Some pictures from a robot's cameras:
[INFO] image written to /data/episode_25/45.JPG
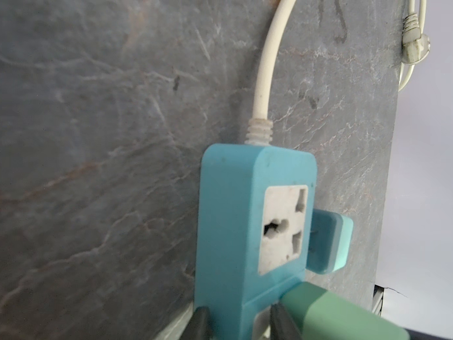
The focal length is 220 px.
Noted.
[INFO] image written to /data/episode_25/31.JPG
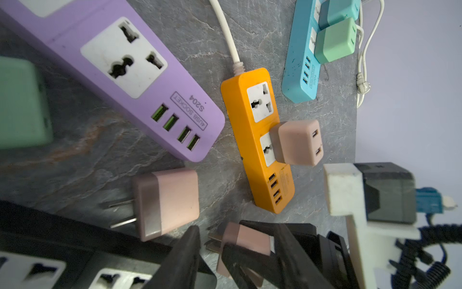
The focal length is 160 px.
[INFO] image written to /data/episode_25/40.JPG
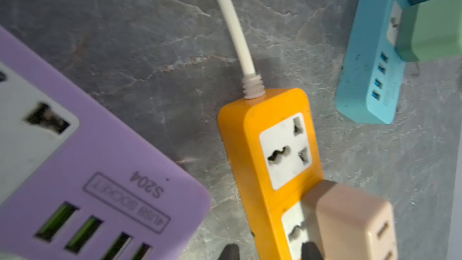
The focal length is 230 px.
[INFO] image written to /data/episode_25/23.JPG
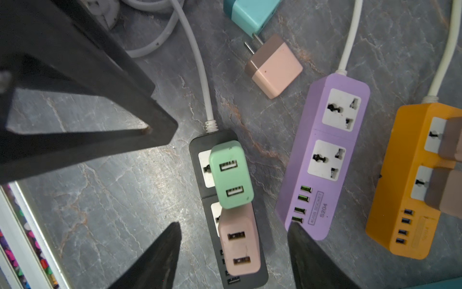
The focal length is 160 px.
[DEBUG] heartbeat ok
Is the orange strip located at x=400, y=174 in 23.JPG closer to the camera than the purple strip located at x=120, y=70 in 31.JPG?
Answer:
No
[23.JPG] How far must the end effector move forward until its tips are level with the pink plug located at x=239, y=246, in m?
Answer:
0.01
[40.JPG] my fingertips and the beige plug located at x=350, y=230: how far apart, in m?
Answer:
0.05
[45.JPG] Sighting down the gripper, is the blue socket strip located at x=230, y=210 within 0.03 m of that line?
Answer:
No
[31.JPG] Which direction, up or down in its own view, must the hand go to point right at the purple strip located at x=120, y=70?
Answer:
up
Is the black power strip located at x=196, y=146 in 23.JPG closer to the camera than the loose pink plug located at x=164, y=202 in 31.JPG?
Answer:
No
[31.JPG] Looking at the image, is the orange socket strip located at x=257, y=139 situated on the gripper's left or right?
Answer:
right
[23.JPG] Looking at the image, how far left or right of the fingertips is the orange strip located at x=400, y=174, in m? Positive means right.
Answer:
0.19
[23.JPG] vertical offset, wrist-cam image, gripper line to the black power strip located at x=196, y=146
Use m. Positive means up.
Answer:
0.01
